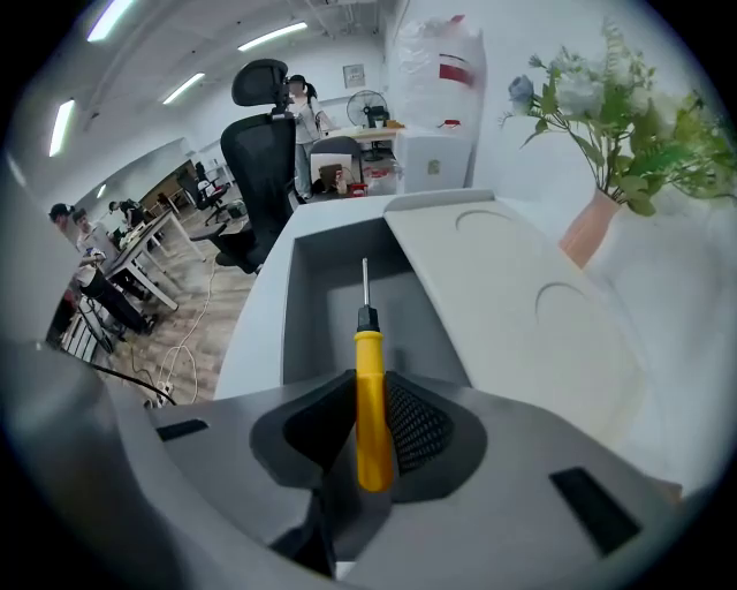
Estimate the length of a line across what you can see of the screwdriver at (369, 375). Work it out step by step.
Actual size ≈ 1.8 cm
Edges: (356, 375), (385, 375)
Size in pixels = 385 - 356 = 29 px
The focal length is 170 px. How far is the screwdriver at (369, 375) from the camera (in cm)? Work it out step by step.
Distance = focal length · actual size / size in pixels = 170 · 1.8 / 29 = 10.6 cm
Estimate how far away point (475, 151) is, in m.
0.56
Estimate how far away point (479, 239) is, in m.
0.13
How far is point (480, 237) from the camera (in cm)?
13.4
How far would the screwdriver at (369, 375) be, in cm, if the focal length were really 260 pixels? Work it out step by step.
Distance = focal length · actual size / size in pixels = 260 · 1.8 / 29 = 16.1 cm
